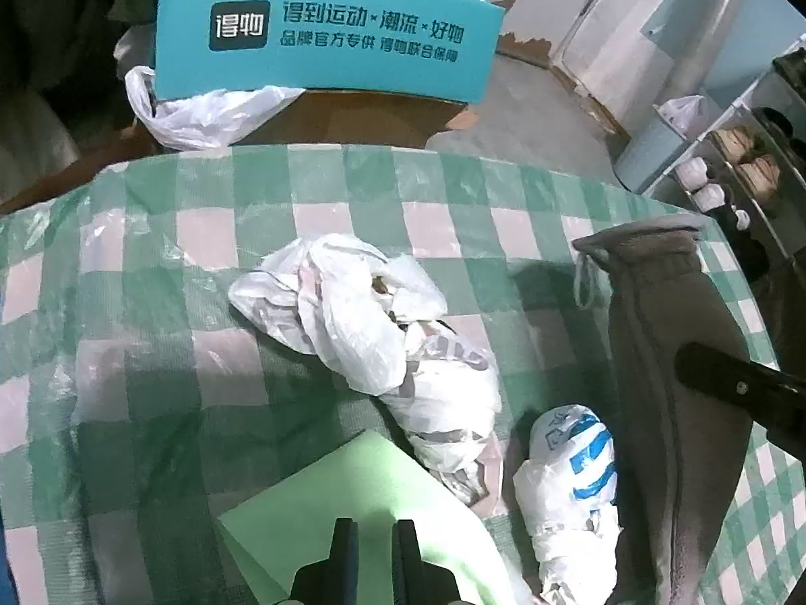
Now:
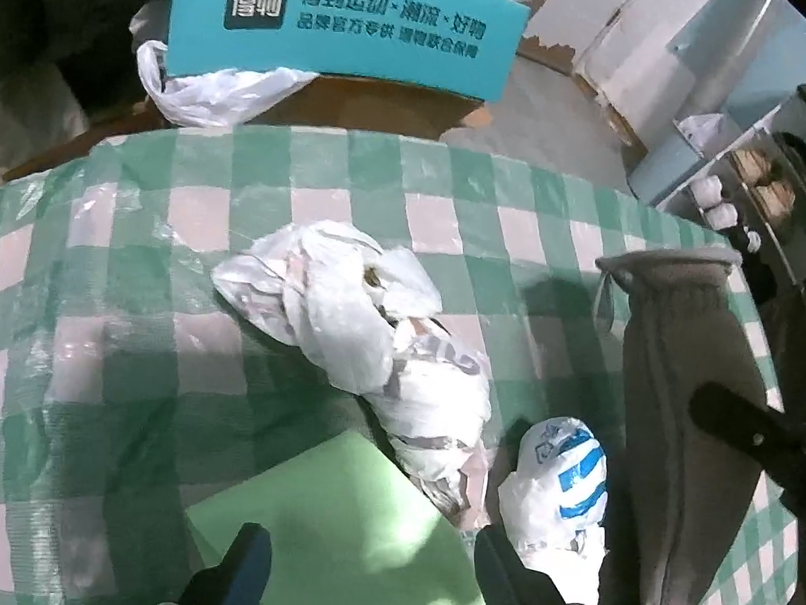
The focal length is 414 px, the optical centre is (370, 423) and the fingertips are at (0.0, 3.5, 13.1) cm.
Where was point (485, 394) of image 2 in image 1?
[494, 387]
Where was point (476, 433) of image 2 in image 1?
[488, 425]
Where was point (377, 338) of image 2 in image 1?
[391, 342]
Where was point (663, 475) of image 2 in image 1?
[659, 440]
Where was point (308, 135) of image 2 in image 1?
[305, 152]
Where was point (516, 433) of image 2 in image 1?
[526, 423]
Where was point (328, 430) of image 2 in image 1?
[347, 432]
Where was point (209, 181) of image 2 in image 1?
[213, 202]
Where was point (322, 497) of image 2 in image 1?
[346, 496]
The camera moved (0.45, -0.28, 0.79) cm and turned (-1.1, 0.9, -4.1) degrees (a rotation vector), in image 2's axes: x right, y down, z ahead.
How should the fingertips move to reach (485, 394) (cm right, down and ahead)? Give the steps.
In image 1: (494, 387)
Lens distortion: small
With the camera's turn undone = (494, 387) rotated by (1.1, -0.9, 4.1) degrees = (490, 388)
Parallax in y = 388 - 394 = -6 px, too small to triangulate
Depth by eye: about 14.5 cm
Right of the camera: about 4.2 cm
Down from the camera: about -1.1 cm
Offset = (right, down, depth) - fingertips = (4.2, -1.1, 14.5) - (0.0, 3.5, 13.1) = (4.2, -4.6, 1.4) cm
Between the fingers? no
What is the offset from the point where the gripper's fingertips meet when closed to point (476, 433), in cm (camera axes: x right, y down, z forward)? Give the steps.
In image 1: (488, 425)
Lens distortion: small
With the camera's turn undone = (488, 425) rotated by (1.1, -0.9, 4.1) degrees = (481, 425)
Parallax in y = 425 - 433 = -8 px, too small to triangulate
Depth by eye: about 14.3 cm
Right of the camera = (x - centre x) * depth / focal length = (476 - 370) * 14.3 / 414 = 3.7 cm
Down from the camera = (y - centre y) * depth / focal length = (433 - 423) * 14.3 / 414 = 0.3 cm
Offset = (right, down, depth) - fingertips = (3.7, 0.3, 14.3) - (0.0, 3.5, 13.1) = (3.7, -3.2, 1.2) cm
Between the fingers? no
